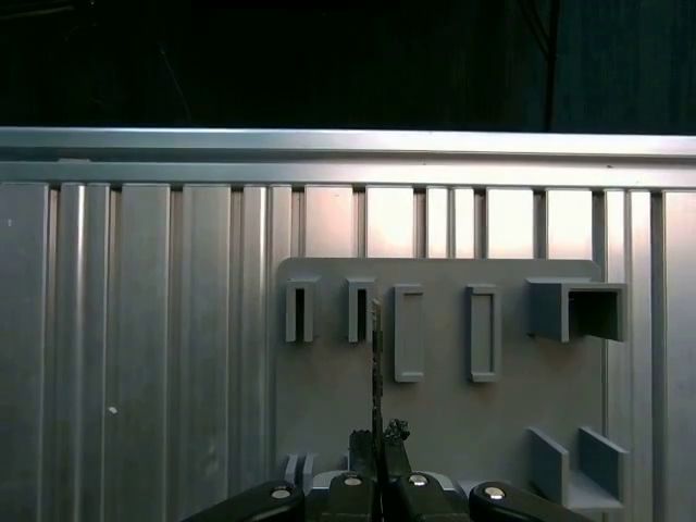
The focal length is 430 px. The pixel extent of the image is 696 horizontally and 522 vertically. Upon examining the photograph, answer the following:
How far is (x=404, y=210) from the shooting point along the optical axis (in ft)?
0.920

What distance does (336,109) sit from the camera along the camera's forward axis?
1054mm

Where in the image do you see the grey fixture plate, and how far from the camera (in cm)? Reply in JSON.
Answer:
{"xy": [327, 381], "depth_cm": 27.1}

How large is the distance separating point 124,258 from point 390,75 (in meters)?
0.947

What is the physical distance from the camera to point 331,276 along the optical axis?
0.892 feet

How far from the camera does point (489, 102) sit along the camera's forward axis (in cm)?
106.1

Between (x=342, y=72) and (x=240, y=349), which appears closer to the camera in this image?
(x=240, y=349)

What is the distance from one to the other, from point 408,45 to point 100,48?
2.498 ft

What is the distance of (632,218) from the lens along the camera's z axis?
28.3 cm

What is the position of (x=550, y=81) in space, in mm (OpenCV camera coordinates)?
(488, -443, 1020)

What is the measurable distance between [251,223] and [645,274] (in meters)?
0.261

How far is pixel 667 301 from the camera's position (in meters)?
0.281

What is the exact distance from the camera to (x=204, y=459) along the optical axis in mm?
274

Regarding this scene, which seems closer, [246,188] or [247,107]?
[246,188]

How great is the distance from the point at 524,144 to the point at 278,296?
0.188 meters

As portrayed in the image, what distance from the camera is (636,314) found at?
11.04 inches

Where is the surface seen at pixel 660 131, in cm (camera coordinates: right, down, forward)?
(78.9, -34.1, 107.0)

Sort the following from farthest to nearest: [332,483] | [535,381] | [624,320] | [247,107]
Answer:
[247,107], [535,381], [624,320], [332,483]
